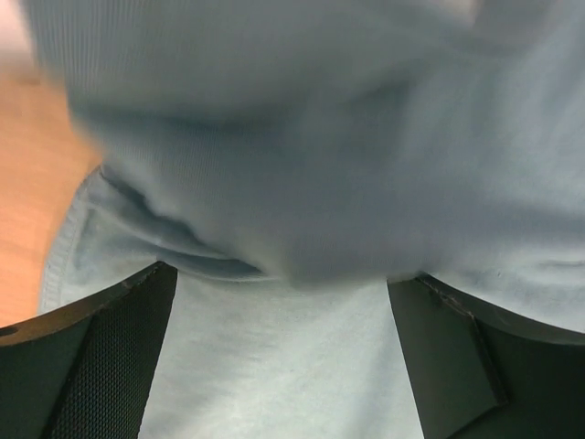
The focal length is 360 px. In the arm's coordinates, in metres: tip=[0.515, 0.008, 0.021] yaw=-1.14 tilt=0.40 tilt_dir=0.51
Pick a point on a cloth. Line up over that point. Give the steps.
Cloth: at (305, 153)
Where the gripper would land: (285, 265)
Error right in the picture ≈ 0.008 m
Error up in the picture ≈ 0.048 m
Picture right, in the arm's axes = (cos(yaw), sin(yaw)) = (cos(-1.14), sin(-1.14)) = (0.418, -0.909)
Picture up, in the arm's axes = (-sin(yaw), cos(yaw)) = (0.909, 0.418)
Move = error right × picture right + error up × picture up = 0.008 × (0.418, -0.909) + 0.048 × (0.909, 0.418) = (0.047, 0.013) m
Target = tip + move = (0.515, 0.008) + (0.047, 0.013) = (0.562, 0.021) m
Length of the move = √(0.047² + 0.013²) = 0.049 m
Lined up before moving (within 0.02 m)? 0.049 ≥ 0.02, so no
